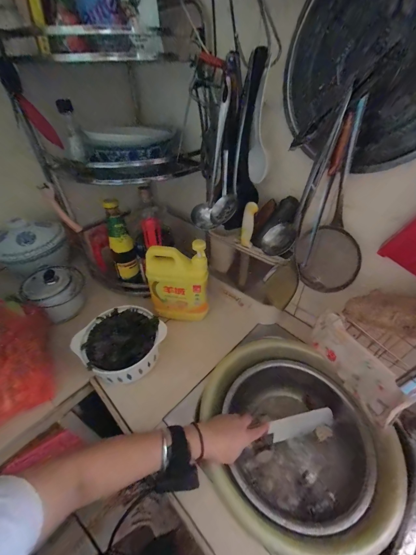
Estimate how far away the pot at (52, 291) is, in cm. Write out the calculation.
Edges: (19, 294), (84, 294)
True span parallel to the image plane ≈ 17.4 cm
Apparent span = 84 - 19 = 65 px
Focal length ≈ 240 px
Distance = focal length × true span / apparent span = 240 × 17.4 / 65 = 64.2 cm
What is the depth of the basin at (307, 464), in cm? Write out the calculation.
Edges: (296, 360), (297, 533)
True span parallel to the image plane ≈ 37.7 cm
Apparent span = √((297 - 296)² + (533 - 360)²) = 173 px
Distance = focal length × true span / apparent span = 240 × 37.7 / 173 = 52.3 cm
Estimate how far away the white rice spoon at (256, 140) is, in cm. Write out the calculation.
Edges: (266, 60), (266, 176)
True span parallel to the image plane ≈ 19.7 cm
Apparent span = 176 - 60 = 116 px
Distance = focal length × true span / apparent span = 240 × 19.7 / 116 = 40.8 cm
